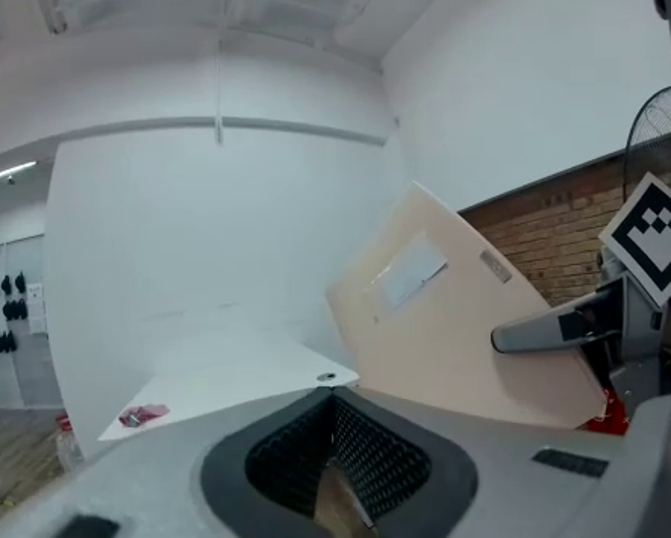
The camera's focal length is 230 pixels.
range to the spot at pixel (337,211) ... 145.7 cm
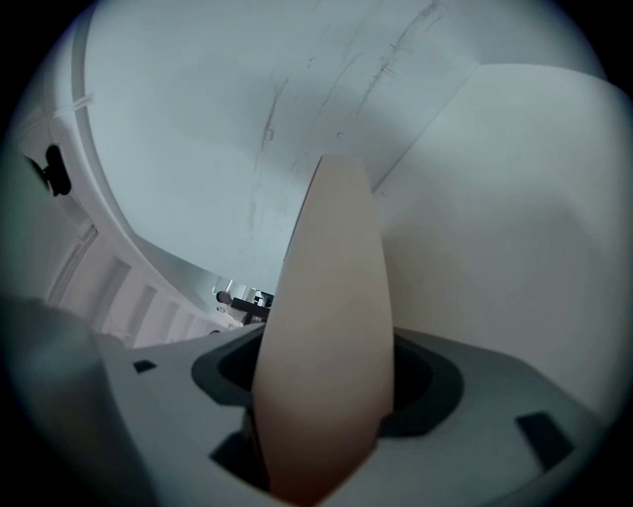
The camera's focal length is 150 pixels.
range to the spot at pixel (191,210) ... 48.1 cm
